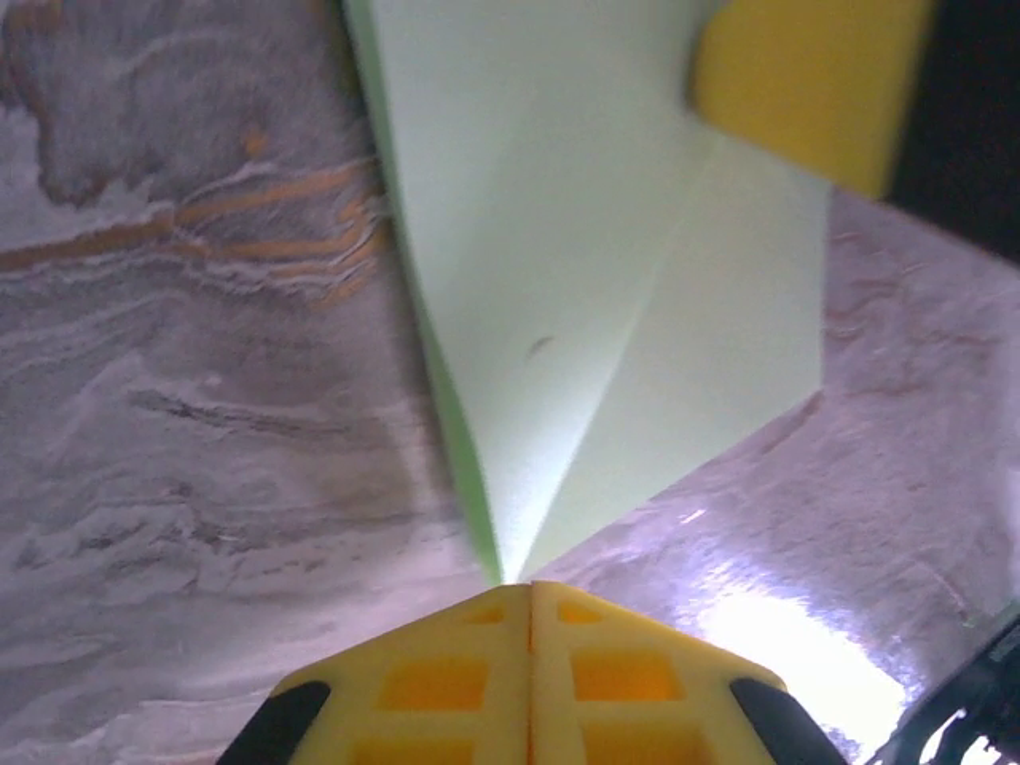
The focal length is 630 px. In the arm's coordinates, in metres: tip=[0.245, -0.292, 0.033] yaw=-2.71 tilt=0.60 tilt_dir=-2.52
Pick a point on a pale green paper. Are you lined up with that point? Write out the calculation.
Pale green paper: at (614, 262)
Going straight down, the gripper lands at: (463, 554)
Offset right in the image ≈ 0.030 m
Offset up in the image ≈ 0.048 m
Image right, in the arm's axes = (cos(yaw), sin(yaw)) = (cos(-2.71), sin(-2.71)) = (-0.908, -0.418)
Image up, in the arm's axes = (-sin(yaw), cos(yaw)) = (0.418, -0.908)
Move = offset right × image right + offset up × image up = 0.030 × (-0.908, -0.418) + 0.048 × (0.418, -0.908) = (-0.007, -0.056) m
Goal = tip + move = (0.245, -0.292) + (-0.007, -0.056) = (0.238, -0.348) m
Distance to move = √((-0.007)² + (-0.056)²) = 0.056 m
Lined up (within 0.02 m)? 0.056 ≥ 0.02, so no
